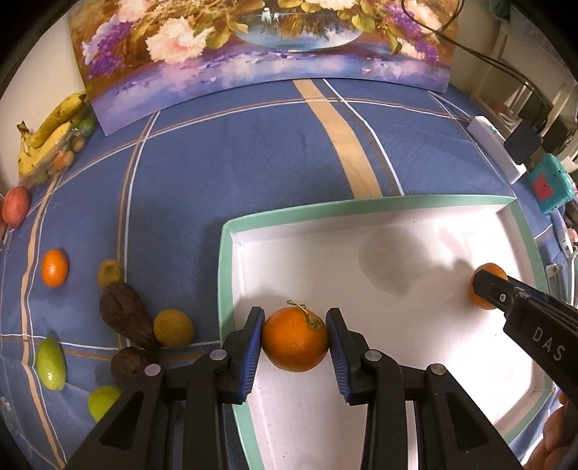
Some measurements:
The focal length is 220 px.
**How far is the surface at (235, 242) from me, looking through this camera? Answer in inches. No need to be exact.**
~5 in

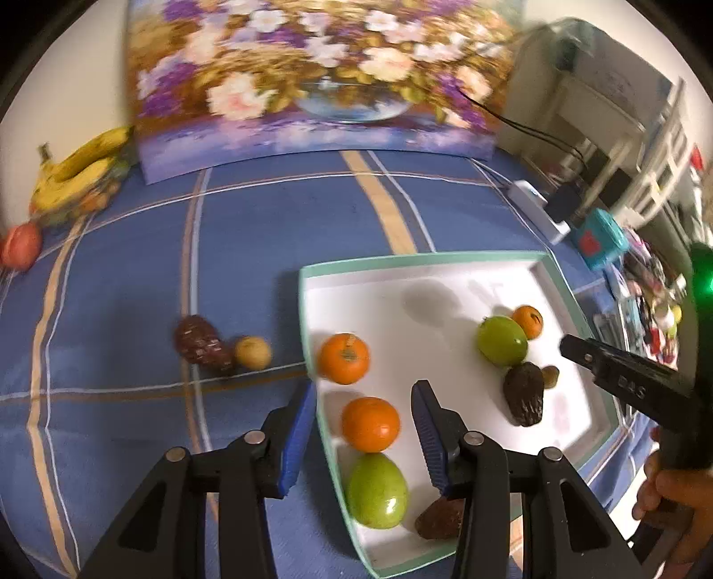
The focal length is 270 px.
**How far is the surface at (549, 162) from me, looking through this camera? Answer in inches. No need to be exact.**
~19 in

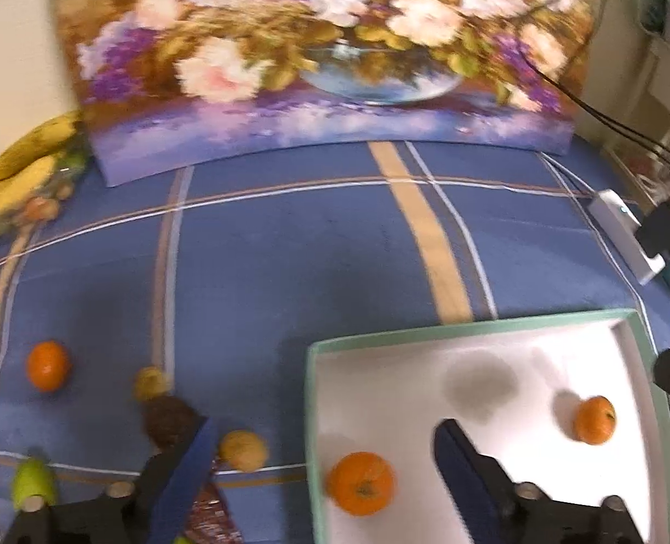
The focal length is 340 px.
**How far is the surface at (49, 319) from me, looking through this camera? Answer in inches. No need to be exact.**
~9 in

